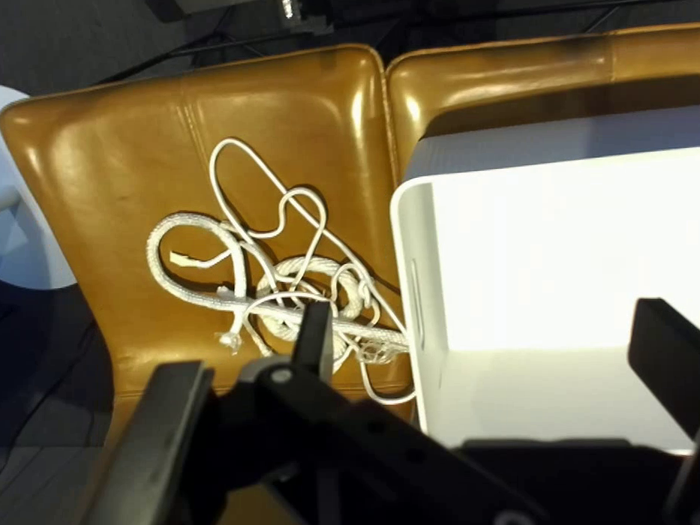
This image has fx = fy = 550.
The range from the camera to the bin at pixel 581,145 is 42 centimetres.
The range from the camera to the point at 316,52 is 57 centimetres.
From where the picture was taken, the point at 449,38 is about 109 centimetres away.
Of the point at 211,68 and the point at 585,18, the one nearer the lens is the point at 211,68.
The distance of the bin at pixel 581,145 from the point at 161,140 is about 45 centimetres.
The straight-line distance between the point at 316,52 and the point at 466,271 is 29 centimetres.
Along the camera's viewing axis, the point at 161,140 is 64 centimetres out.
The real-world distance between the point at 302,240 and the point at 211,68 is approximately 21 centimetres.
